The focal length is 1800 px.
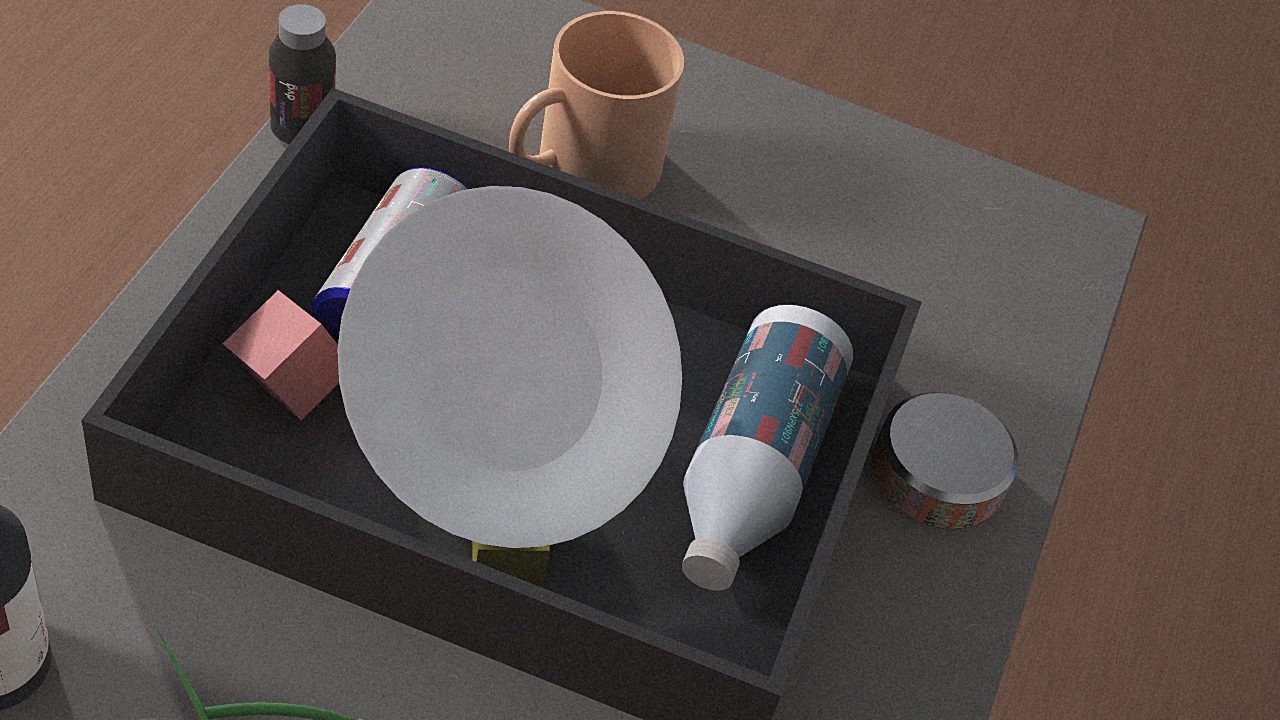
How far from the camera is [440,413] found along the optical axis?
0.997 m

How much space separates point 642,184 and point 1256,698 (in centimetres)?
118.4

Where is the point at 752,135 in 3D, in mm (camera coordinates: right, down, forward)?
(81, -162, 1295)

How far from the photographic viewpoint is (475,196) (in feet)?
3.317

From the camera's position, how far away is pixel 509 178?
114.7 cm

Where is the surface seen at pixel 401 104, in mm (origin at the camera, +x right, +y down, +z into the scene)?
(-168, -180, 1264)

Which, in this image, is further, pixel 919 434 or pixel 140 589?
pixel 919 434

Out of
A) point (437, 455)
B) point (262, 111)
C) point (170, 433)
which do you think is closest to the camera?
point (437, 455)

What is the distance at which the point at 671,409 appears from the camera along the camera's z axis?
1.041 m

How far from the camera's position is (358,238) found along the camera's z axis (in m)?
1.101

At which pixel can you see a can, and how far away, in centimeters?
[944,460], 108.3 centimeters

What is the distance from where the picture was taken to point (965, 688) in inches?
40.31

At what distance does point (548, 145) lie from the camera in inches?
47.94

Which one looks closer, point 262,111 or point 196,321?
point 196,321

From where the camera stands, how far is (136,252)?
87.63 inches

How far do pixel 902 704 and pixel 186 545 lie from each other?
0.413 metres

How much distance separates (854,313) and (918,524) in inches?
5.42

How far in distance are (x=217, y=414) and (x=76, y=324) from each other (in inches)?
45.47
